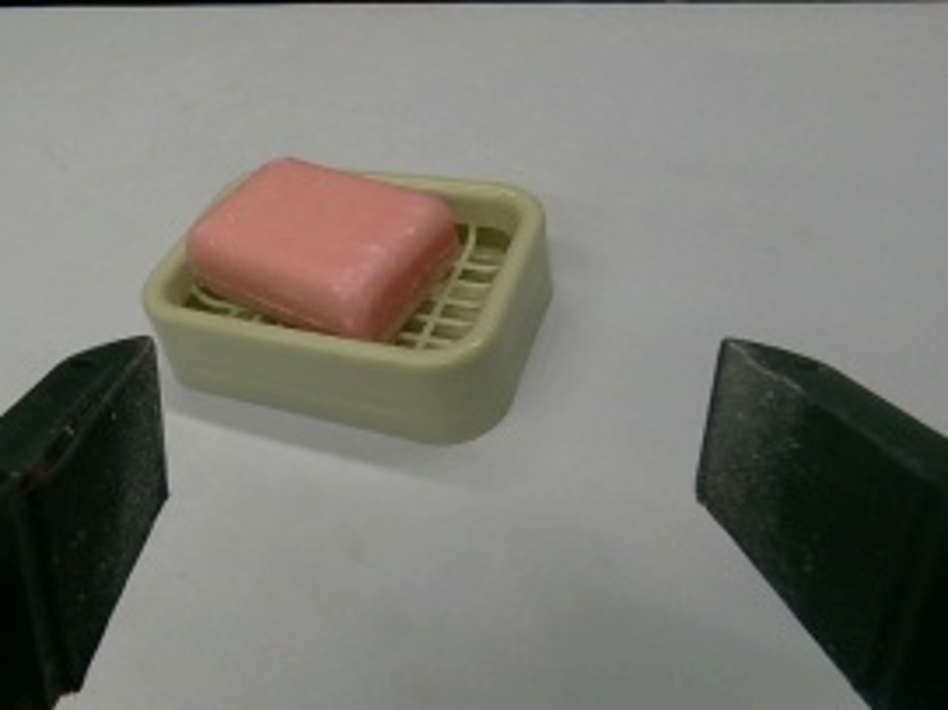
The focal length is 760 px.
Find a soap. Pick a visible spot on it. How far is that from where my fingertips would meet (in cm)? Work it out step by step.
Where the fingertips would meet: at (429, 400), depth ~ 11.2 cm
Soap: at (327, 243), depth ~ 22.8 cm
Ahead = object depth - fingertip depth = 22.8 - 11.2 = 11.6 cm
Right of the fingertips ~ -2.2 cm
Down from the fingertips ~ -4.0 cm
Distance = sqrt(ahead**2 + right**2 + down**2) = sqrt(11.6**2 + (-2.2)**2 + (-4.0)**2) = 12.5 cm
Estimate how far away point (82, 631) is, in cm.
7.5
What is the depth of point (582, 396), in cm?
22.6
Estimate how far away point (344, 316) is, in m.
0.217
